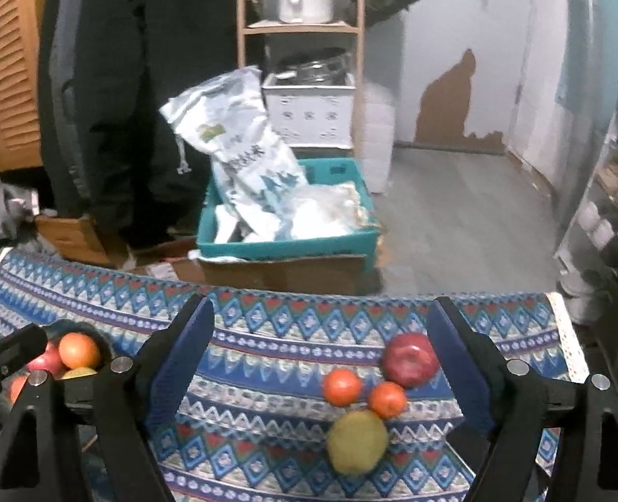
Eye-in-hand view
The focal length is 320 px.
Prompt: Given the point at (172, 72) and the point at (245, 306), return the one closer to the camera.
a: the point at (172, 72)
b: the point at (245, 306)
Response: b

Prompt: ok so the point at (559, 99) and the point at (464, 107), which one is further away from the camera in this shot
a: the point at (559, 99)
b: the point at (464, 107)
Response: b

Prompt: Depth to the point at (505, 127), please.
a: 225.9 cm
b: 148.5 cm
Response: b

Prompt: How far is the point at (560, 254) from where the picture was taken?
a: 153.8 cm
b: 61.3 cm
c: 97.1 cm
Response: c

